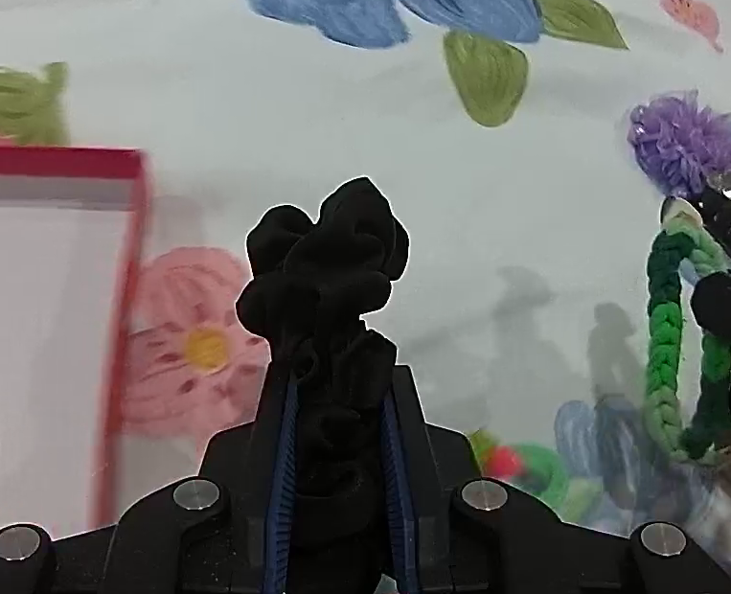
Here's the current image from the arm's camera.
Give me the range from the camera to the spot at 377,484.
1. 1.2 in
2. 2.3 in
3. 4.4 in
3. 4.4 in
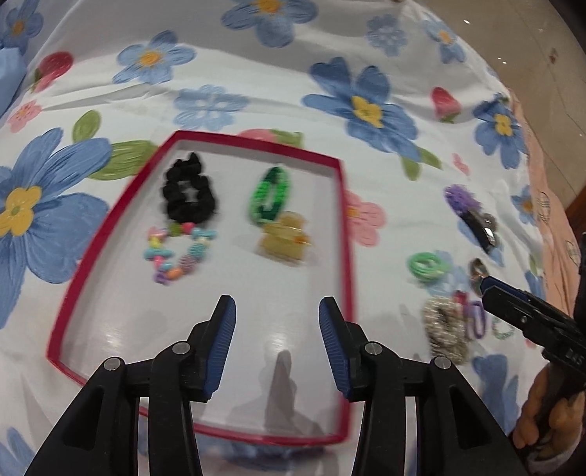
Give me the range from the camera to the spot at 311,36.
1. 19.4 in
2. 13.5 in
2. 13.5 in
